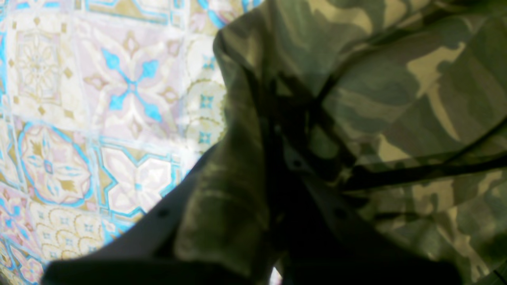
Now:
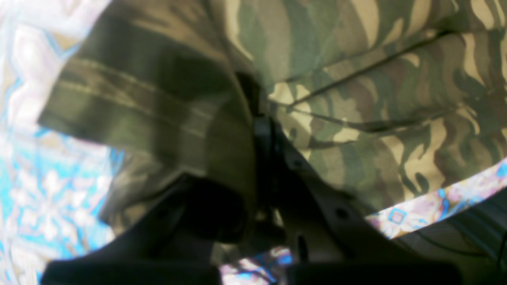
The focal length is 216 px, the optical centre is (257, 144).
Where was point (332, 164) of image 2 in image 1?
hidden
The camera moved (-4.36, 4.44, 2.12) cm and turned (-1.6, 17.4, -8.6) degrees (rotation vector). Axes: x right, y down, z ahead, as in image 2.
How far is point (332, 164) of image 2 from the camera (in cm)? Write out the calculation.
Same point in image 1: hidden, so can't triangulate
Depth ≈ 14.1 cm
